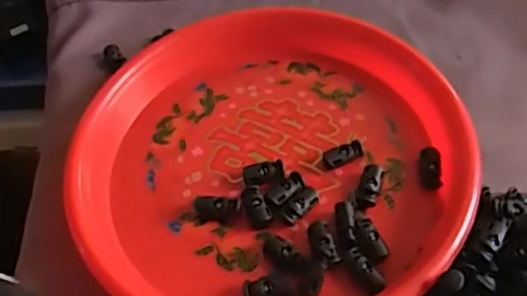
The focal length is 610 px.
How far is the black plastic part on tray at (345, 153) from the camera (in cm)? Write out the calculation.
Edge pixels: (321, 163), (362, 148)
Physical size ≈ 2.9 cm
Size in pixels = √((362 − 321)² + (163 − 148)²) = 44 px
Depth = focal length × physical size ÷ size in pixels = 610 × 2.9 ÷ 44 = 40.2 cm
